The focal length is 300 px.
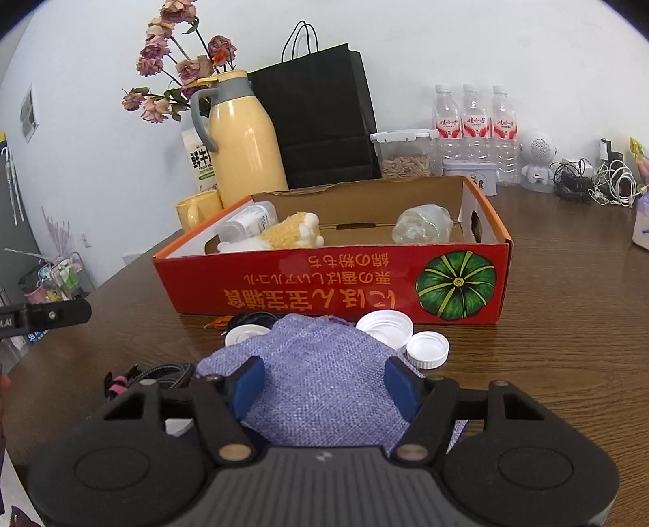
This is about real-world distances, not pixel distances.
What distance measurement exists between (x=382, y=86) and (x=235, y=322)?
0.616 m

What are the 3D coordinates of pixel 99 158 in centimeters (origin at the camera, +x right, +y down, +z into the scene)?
(-98.3, -58.6, 94.7)

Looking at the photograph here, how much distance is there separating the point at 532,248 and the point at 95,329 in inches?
23.16

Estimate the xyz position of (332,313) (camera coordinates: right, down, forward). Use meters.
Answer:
(0.006, 0.017, 0.250)

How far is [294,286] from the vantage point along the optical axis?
0.244m

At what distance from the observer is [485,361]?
186 millimetres

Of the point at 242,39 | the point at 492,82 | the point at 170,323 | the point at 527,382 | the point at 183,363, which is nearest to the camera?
the point at 527,382

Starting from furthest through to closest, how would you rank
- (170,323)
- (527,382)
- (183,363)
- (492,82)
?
(492,82) → (170,323) → (183,363) → (527,382)

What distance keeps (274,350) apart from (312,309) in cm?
10.9

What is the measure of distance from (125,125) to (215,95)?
0.705m

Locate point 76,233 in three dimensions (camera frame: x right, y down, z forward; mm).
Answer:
(-1459, -345, 1302)

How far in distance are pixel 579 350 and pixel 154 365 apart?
1.193 ft

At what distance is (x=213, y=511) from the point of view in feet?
0.124

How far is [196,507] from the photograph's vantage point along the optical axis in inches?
1.51

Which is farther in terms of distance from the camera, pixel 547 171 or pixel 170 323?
pixel 547 171

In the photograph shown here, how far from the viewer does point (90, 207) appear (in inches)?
44.61

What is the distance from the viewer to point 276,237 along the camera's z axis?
30.2 cm

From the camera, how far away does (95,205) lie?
43.84 inches

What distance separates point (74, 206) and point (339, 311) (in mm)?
1745

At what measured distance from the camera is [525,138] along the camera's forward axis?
47.0cm

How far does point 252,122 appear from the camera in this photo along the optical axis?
0.488 metres

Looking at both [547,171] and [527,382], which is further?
[547,171]

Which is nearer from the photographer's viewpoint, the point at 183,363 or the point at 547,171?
the point at 183,363
